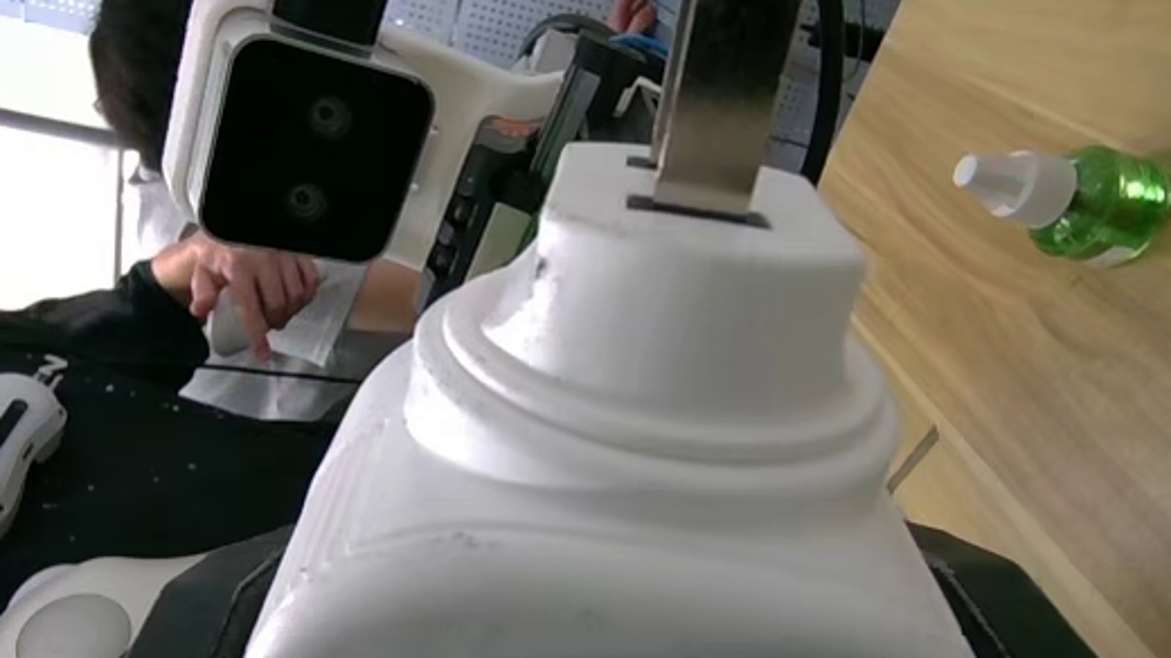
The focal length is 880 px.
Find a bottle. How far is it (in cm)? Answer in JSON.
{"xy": [1091, 206], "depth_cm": 34.5}
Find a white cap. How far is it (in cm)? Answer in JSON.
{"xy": [1025, 185], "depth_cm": 34.8}
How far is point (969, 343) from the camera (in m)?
0.44
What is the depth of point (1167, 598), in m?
0.32
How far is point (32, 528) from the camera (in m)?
0.67
